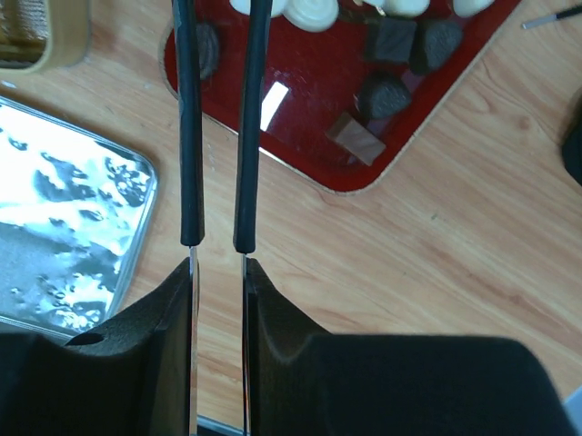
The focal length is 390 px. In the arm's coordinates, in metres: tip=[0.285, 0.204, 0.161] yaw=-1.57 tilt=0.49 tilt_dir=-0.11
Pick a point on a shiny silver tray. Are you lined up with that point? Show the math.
Shiny silver tray: at (8, 199)
Spot straight below the gripper: (217, 169)
Offset right in the picture ≈ -0.151 m
Offset up in the picture ≈ -0.020 m
Picture right, in the arm's axes = (cos(yaw), sin(yaw)) = (cos(-1.57), sin(-1.57)) = (0.001, -1.000)
Picture up, in the arm's axes = (-sin(yaw), cos(yaw)) = (1.000, 0.001)
Move = offset right × picture right + offset up × picture up = -0.151 × (0.001, -1.000) + (-0.020) × (1.000, 0.001) = (-0.020, 0.151) m
Goal = tip + move = (0.285, 0.204) + (-0.020, 0.151) = (0.265, 0.355) m
Length of the move = √((-0.020)² + 0.151²) = 0.152 m
Lined up (within 0.02 m)? 0.152 ≥ 0.02, so no
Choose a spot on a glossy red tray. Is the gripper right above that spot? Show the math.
Glossy red tray: at (316, 64)
Spot straight below the gripper: (217, 169)
Offset right in the picture ≈ 0.065 m
Offset up in the picture ≈ 0.071 m
Picture right, in the arm's axes = (cos(yaw), sin(yaw)) = (cos(-1.57), sin(-1.57)) = (0.001, -1.000)
Picture up, in the arm's axes = (-sin(yaw), cos(yaw)) = (1.000, 0.001)
Move = offset right × picture right + offset up × picture up = 0.065 × (0.001, -1.000) + 0.071 × (1.000, 0.001) = (0.071, -0.065) m
Goal = tip + move = (0.285, 0.204) + (0.071, -0.065) = (0.356, 0.139) m
Length of the move = √(0.071² + (-0.065)²) = 0.096 m
Lined up (within 0.02 m)? 0.096 ≥ 0.02, so no
